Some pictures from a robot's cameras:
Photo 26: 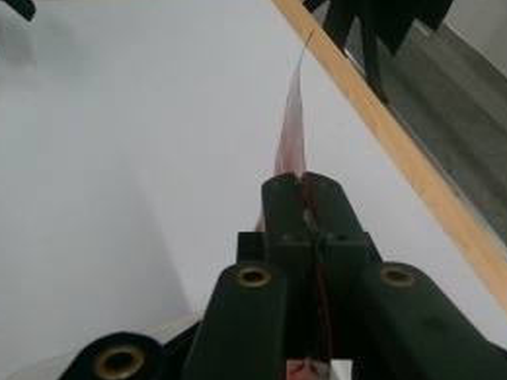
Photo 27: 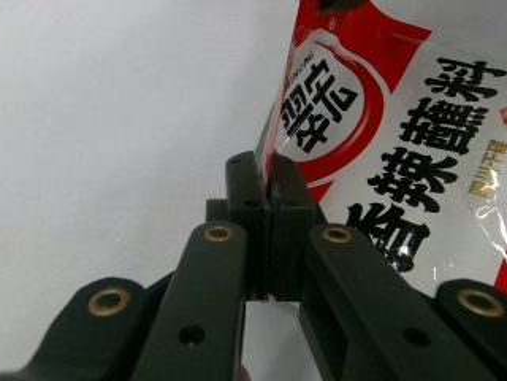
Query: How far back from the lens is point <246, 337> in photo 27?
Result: 0.119 m
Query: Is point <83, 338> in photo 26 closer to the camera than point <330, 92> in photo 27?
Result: no
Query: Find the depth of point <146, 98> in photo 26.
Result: 0.470 m
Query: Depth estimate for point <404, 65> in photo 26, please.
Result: 1.703 m
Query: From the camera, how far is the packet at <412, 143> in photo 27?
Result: 0.142 m
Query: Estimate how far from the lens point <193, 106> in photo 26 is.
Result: 0.472 m
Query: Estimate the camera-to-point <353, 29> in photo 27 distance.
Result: 0.181 m
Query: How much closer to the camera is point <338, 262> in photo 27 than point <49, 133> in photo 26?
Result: 0.353 m
